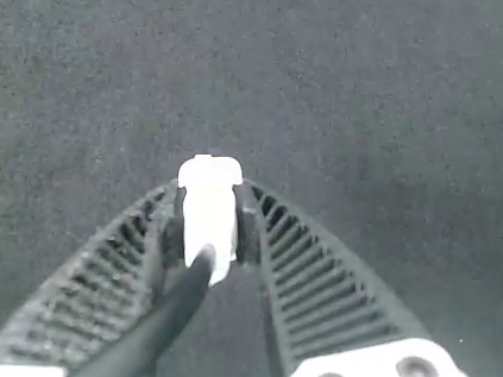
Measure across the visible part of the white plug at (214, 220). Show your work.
Physical size ≈ 1.1 cm
Endpoints: (184, 220), (234, 220)
Size in pixels = 234 − 184 = 50 px
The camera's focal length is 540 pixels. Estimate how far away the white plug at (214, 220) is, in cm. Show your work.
Distance from the camera = focal length × physical size / size in pixels = 540 × 1.1 / 50 = 11.9 cm
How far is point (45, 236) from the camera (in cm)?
20.7
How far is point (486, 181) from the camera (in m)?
0.217
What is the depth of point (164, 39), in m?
0.236
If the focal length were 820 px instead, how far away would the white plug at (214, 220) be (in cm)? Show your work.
Distance from the camera = focal length × physical size / size in pixels = 820 × 1.1 / 50 = 18.0 cm
